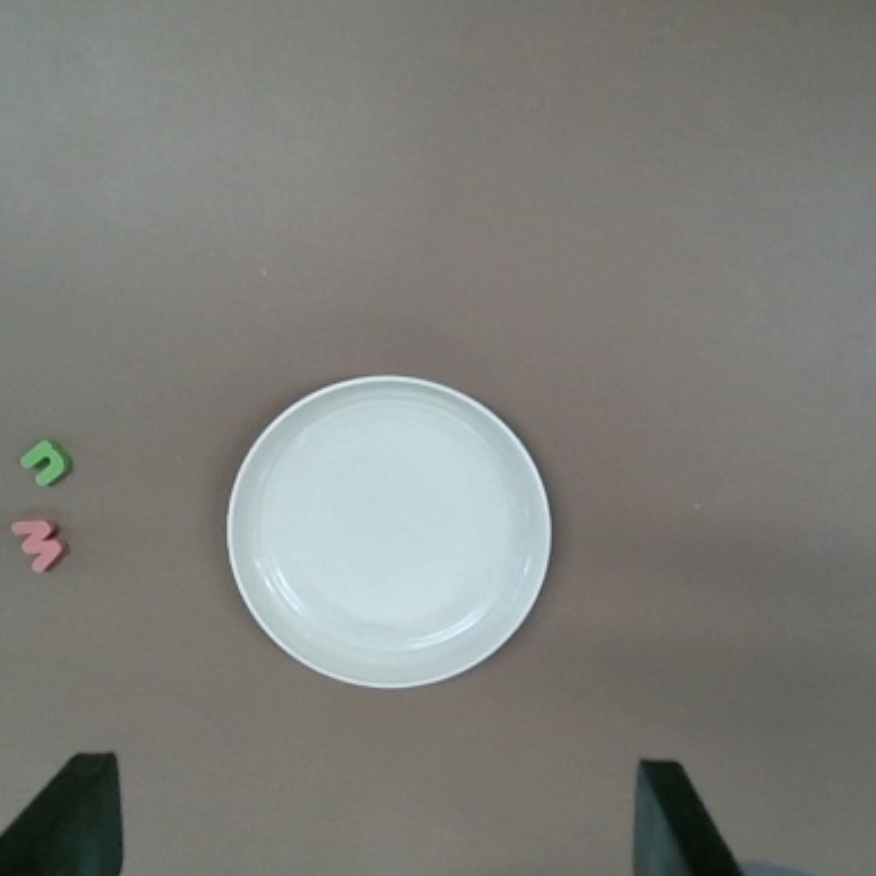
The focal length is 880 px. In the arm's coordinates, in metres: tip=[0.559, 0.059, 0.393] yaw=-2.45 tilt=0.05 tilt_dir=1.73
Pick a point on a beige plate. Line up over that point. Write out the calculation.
Beige plate: pixel (389, 532)
Spot straight below the gripper: (436, 456)
Error right in the picture ≈ -0.030 m
Error up in the picture ≈ -0.049 m
Picture right, in the arm's axes = (cos(yaw), sin(yaw)) = (cos(-2.45), sin(-2.45)) = (-0.770, -0.638)
Picture up, in the arm's axes = (-sin(yaw), cos(yaw)) = (0.638, -0.770)
Move = error right × picture right + error up × picture up = -0.030 × (-0.770, -0.638) + (-0.049) × (0.638, -0.770) = (-0.008, 0.057) m
Goal = tip + move = (0.559, 0.059) + (-0.008, 0.057) = (0.551, 0.116) m
Length of the move = √((-0.008)² + 0.057²) = 0.058 m
Lined up to begin with (within 0.02 m)? 0.058 ≥ 0.02, so no
